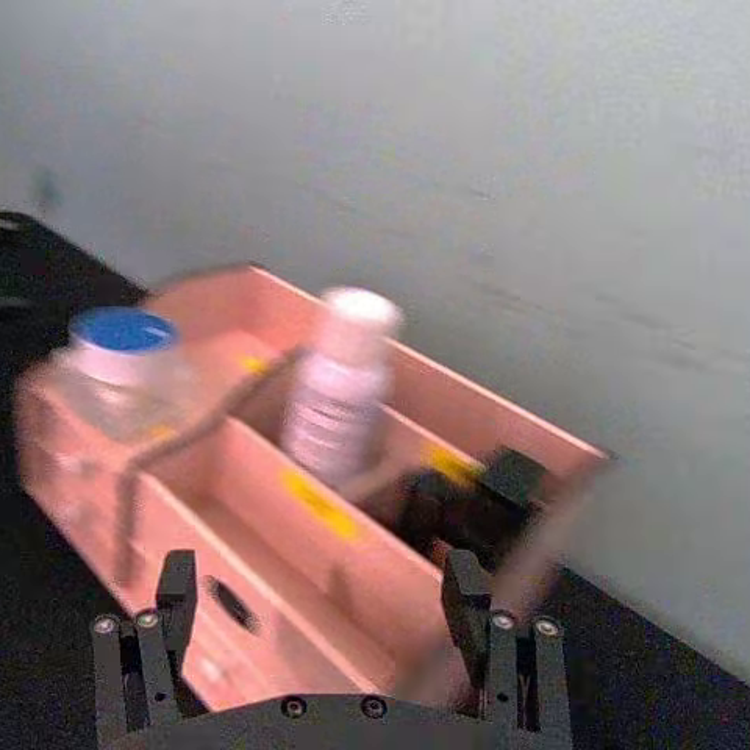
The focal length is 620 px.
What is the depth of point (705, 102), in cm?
32.3
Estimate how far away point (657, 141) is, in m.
0.343
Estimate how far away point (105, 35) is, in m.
0.659
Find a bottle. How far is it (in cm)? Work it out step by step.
Location: (342, 378)
Endpoints: (318, 477), (367, 291)
Size in the image = √((367 - 318)² + (477 - 291)²) = 192 px
Real size ≈ 9.9 cm
Depth = focal length · real size / size in the image = 620 · 9.9 / 192 = 32.0 cm
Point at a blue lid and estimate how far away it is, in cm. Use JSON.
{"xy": [116, 328], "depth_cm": 33.5}
